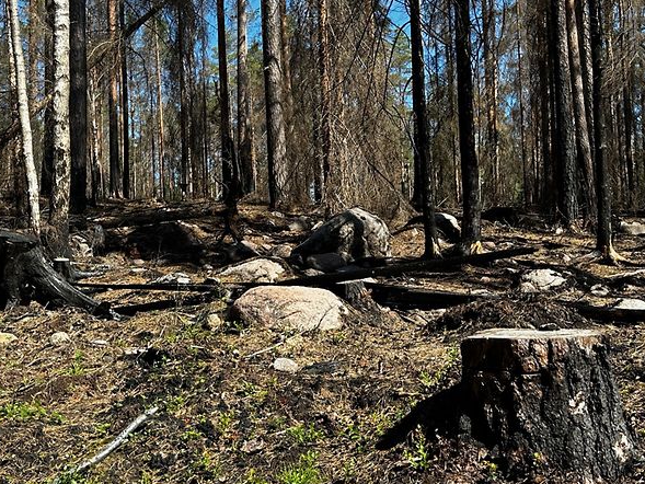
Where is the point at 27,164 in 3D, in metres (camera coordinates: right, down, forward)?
(-3.55, -0.93, 7.63)

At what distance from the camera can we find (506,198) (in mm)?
28767

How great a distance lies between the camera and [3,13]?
10.4 m

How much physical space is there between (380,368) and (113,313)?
275cm

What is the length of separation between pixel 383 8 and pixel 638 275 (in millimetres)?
4236

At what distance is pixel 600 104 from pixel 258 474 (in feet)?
23.8

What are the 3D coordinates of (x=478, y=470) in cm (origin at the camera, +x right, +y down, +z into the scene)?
(69, 102, 295)

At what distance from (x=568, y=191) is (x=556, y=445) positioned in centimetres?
1055

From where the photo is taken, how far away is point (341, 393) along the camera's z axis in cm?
409

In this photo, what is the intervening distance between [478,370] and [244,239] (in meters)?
7.53

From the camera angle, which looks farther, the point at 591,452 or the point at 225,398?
the point at 225,398

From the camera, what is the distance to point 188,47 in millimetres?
14548

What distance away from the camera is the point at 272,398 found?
13.2 feet

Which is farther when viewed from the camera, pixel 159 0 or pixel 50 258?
pixel 159 0

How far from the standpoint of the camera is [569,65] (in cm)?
1315

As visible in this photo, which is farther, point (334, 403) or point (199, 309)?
point (199, 309)

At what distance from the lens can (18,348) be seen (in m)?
5.02

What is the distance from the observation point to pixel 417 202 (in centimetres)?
1586

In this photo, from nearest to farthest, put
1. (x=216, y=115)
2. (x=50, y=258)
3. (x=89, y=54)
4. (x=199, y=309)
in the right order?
(x=199, y=309), (x=50, y=258), (x=89, y=54), (x=216, y=115)

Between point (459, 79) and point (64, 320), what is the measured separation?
218 inches

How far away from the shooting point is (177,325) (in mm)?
5479

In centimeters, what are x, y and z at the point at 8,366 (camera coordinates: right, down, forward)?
(-229, 91, 460)

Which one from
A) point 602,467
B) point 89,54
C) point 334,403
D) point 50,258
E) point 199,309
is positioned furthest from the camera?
point 89,54
